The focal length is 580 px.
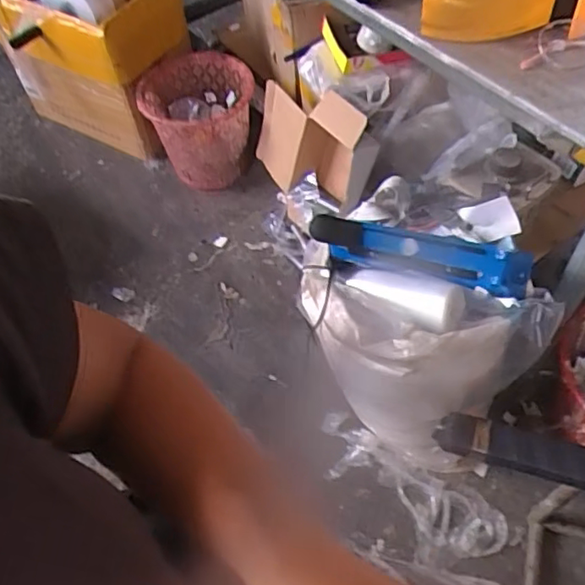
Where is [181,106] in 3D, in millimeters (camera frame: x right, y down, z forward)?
(-278, -464, 1462)

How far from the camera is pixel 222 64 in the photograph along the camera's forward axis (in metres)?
1.423

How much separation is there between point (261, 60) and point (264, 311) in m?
0.746

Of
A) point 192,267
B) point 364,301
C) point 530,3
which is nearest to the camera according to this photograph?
point 530,3

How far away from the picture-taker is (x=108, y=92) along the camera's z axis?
142.8 cm

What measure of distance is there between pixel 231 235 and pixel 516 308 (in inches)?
32.18

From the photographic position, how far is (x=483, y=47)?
0.551 metres

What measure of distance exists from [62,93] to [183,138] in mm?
416

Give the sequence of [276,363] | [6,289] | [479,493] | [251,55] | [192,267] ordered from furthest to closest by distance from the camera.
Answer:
1. [251,55]
2. [192,267]
3. [276,363]
4. [479,493]
5. [6,289]

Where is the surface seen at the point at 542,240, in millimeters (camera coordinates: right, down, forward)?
(535, -111, 1252)

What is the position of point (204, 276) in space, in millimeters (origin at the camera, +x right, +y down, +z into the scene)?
(-210, -37, 1391)

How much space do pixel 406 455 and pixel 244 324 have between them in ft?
1.478

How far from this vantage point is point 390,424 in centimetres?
103.8

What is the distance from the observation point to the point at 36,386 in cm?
25.1

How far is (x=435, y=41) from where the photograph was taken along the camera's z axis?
55.4 cm

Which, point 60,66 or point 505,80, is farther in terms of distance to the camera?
point 60,66

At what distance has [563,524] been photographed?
40.37 inches

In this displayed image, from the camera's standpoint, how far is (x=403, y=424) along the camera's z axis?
1.012m

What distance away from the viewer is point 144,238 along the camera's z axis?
148.7cm

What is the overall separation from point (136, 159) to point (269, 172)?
1.343 feet

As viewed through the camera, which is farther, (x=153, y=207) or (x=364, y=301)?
(x=153, y=207)

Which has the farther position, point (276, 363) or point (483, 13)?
point (276, 363)

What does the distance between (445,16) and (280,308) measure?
0.892 metres
